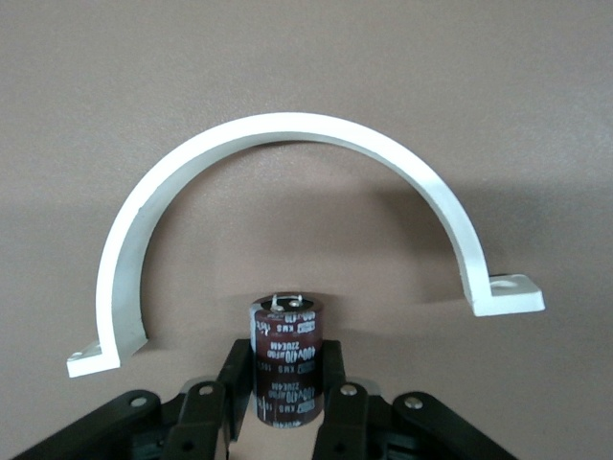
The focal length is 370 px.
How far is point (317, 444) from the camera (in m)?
0.09
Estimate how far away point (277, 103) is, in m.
0.16
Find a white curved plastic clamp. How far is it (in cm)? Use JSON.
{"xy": [511, 292], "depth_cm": 14.0}
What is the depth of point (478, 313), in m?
0.14
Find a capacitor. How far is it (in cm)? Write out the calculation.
Position in the image: (285, 320)
Edge pixels: (286, 293), (287, 426)
Size in the image = sqrt((287 - 286)^2 + (426 - 293)^2) = 133 px
True size ≈ 5.2 cm
Distance = focal length * true size / size in the image = 370 * 5.2 / 133 = 14.5 cm
